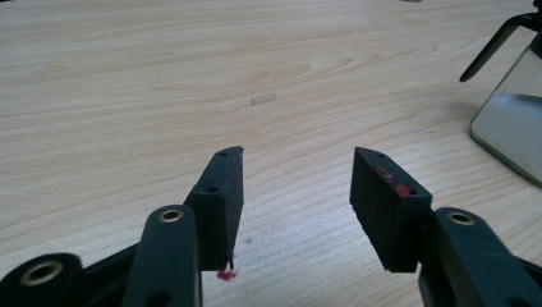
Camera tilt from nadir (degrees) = 44
